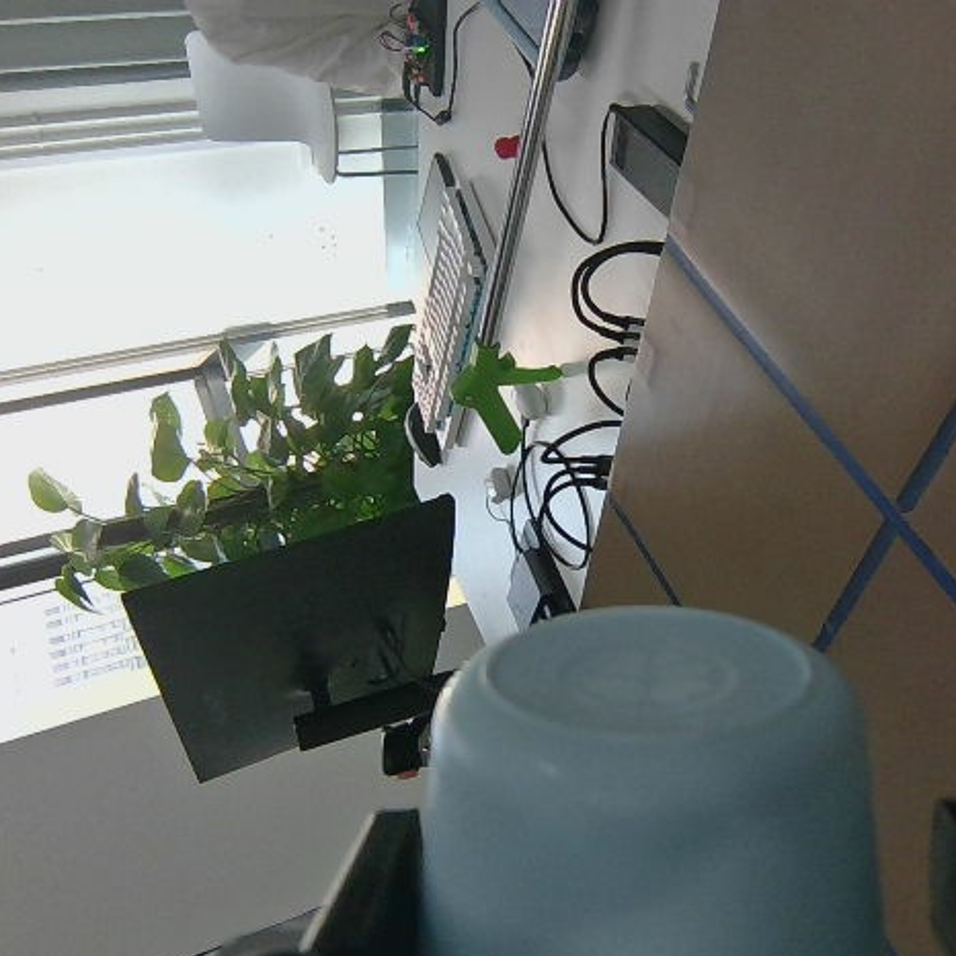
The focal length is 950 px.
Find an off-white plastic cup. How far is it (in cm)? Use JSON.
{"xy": [649, 809], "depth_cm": 10.1}
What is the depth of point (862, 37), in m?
0.409
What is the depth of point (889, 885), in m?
0.554
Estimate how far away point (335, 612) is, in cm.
101.3
